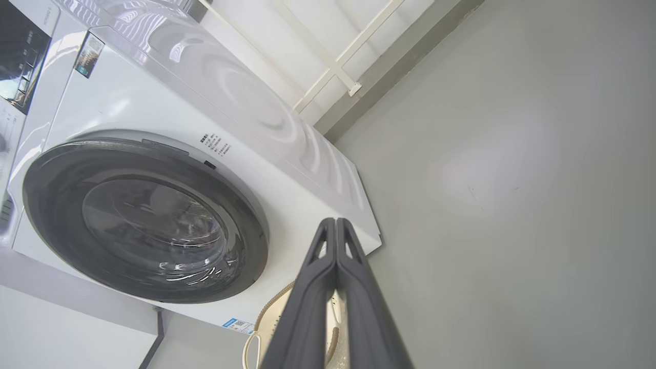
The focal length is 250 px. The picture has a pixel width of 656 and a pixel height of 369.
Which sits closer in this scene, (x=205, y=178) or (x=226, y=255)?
(x=205, y=178)

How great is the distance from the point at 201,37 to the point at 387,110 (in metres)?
0.76

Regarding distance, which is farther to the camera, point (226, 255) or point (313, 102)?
point (313, 102)

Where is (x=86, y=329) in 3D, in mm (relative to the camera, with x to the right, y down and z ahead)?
(-1339, 819, 1340)

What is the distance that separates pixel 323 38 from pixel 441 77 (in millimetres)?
540

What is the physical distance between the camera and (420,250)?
0.56 meters

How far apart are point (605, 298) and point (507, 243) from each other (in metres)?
0.14

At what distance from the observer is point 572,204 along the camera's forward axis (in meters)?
0.39

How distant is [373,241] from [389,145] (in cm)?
43.5

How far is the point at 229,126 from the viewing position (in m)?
0.44

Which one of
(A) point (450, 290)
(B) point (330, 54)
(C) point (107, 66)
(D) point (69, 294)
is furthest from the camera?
(D) point (69, 294)

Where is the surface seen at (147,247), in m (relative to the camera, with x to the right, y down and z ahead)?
(-0.442, 0.159, 0.616)

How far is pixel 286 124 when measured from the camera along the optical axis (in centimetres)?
63.9

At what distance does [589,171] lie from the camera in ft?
1.32

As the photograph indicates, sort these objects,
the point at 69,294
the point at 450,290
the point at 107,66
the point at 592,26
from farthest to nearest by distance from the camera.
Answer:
1. the point at 69,294
2. the point at 592,26
3. the point at 450,290
4. the point at 107,66

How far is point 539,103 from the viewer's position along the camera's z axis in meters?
0.55

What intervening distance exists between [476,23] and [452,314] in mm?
1058

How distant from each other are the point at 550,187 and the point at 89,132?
0.79 meters

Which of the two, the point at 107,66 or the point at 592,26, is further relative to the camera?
the point at 592,26

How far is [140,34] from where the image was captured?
413 mm

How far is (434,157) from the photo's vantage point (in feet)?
2.31

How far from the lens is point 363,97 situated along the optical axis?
1.20 metres

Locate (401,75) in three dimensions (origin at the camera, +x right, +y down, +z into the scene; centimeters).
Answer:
(34.7, -49.7, 116.3)
